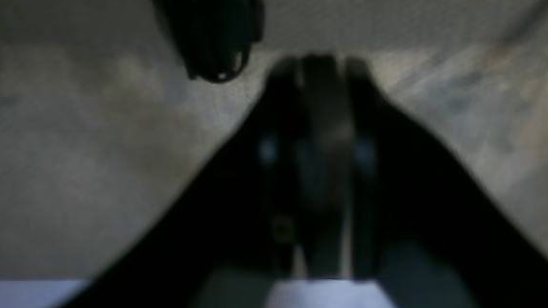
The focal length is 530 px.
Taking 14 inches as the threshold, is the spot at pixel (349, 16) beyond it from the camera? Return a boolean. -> True
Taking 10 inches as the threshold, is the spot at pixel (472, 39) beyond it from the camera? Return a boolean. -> True
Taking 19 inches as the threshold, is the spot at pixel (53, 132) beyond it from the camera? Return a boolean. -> True
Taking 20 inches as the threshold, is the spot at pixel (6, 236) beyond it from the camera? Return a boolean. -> True
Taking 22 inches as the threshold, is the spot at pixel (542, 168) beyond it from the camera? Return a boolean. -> True
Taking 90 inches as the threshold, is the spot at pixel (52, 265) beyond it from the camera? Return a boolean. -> False
